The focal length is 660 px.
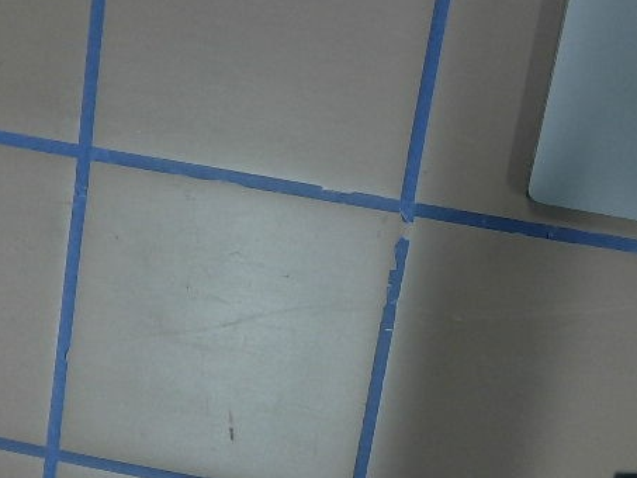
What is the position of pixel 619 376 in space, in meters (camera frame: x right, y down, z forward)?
(0.221, 0.101, 0.467)

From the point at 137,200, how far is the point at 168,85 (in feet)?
0.28

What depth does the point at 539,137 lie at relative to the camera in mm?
439

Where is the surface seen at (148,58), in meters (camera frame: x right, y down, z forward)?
(-0.116, -0.124, 0.464)

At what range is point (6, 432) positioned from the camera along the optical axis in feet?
1.76

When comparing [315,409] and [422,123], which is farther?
[315,409]

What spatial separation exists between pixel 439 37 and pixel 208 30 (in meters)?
0.16

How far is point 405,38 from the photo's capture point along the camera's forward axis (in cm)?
43.9

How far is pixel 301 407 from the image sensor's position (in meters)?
0.50

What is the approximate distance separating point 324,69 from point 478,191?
136 mm

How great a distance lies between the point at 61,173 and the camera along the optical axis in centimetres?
49.0

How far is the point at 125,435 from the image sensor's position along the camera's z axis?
0.52 meters

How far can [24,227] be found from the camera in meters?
0.50

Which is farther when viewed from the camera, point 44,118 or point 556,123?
point 44,118

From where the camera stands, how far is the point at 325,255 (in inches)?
18.72

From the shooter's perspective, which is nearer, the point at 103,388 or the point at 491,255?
the point at 491,255

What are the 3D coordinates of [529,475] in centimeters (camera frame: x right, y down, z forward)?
(16.1, 18.2, 49.1)

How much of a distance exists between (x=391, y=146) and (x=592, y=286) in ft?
0.57

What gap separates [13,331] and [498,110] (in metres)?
0.40

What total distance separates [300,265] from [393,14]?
7.25 inches

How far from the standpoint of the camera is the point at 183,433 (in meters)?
0.52
